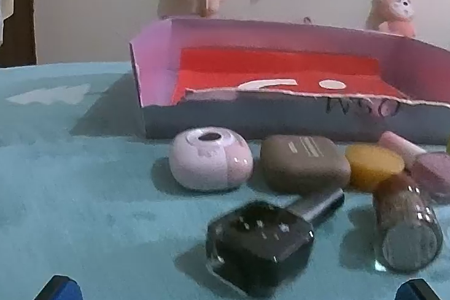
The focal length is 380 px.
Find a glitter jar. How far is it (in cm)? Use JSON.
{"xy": [409, 227], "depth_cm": 14.1}
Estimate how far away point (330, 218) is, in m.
0.186
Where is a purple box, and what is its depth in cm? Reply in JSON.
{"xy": [446, 70], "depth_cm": 36.4}
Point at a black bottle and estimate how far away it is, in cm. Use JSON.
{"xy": [261, 245], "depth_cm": 13.4}
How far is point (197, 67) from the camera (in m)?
0.439
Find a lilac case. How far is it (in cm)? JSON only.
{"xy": [209, 159], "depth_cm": 19.4}
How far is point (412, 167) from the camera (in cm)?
22.4
